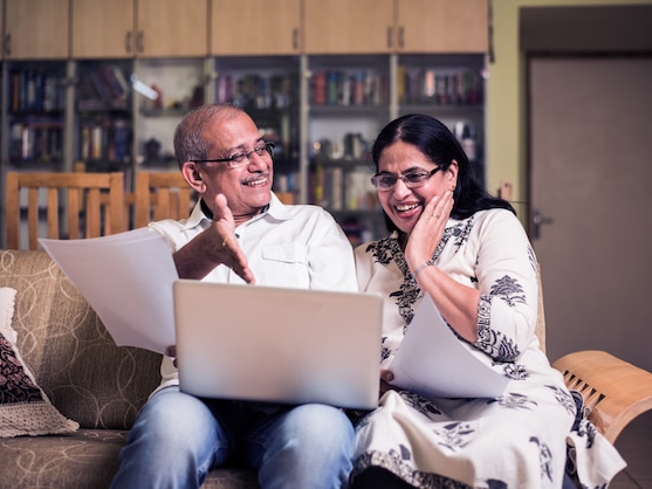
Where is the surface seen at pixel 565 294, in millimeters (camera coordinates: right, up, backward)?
(1616, -335, -4884)

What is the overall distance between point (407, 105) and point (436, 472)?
3.19 metres

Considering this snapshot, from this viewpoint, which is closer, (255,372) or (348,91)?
(255,372)

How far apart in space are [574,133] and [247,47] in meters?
2.26

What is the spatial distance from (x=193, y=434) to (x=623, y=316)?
4319mm

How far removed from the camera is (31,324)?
5.87ft

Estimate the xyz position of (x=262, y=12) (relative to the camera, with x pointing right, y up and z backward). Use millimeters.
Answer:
(-355, 1306, -4093)

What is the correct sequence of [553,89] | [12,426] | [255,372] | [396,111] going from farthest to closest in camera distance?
1. [553,89]
2. [396,111]
3. [12,426]
4. [255,372]

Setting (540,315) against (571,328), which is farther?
(571,328)

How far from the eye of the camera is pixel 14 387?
1603mm

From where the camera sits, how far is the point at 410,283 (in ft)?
4.94

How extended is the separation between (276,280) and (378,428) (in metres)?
0.45

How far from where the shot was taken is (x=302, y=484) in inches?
43.9

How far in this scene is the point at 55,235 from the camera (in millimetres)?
2708

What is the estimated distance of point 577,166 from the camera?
4.86m

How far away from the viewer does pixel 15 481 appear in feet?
4.46

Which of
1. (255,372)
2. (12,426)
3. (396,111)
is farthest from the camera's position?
(396,111)

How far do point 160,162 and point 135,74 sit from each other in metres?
0.52

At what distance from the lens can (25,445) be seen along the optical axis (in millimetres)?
1470

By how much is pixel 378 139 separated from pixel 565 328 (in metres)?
3.72

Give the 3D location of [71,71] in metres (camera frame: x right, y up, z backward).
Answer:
(-1.47, 1.00, -4.23)

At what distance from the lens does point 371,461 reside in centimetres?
115

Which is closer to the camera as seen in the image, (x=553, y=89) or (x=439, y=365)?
(x=439, y=365)
